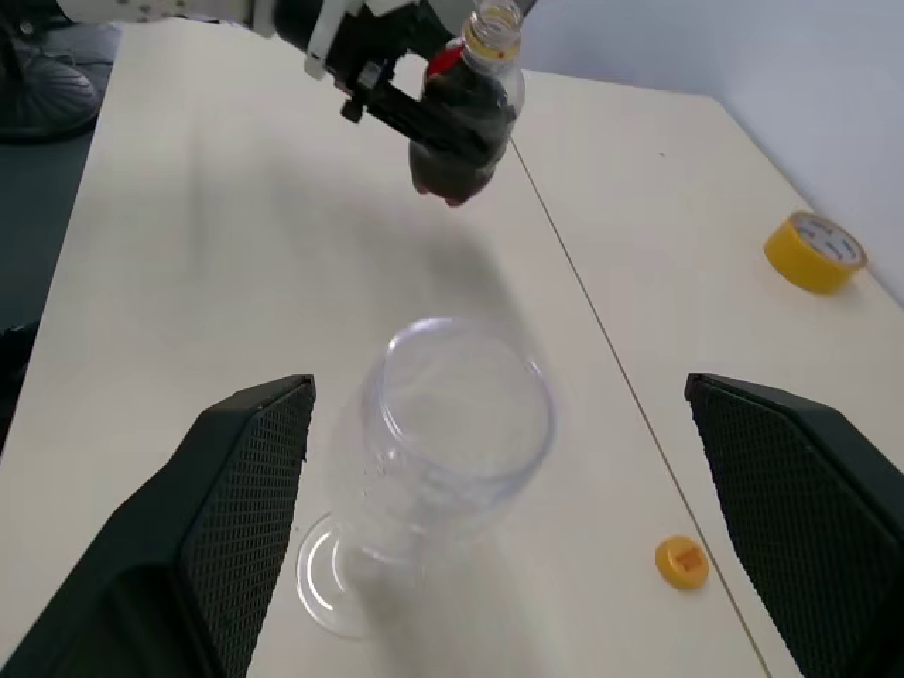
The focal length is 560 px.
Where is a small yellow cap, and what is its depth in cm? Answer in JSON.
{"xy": [682, 564], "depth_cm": 32.4}
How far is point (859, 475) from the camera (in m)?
0.065
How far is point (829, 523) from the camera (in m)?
0.067
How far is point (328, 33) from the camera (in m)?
0.308
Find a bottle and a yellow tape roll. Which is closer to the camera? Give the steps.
Bottle: at (475, 78), depth ≈ 31.5 cm
Yellow tape roll: at (811, 250), depth ≈ 54.8 cm
Compare the depths: 31.5 < 54.8
Closer: bottle
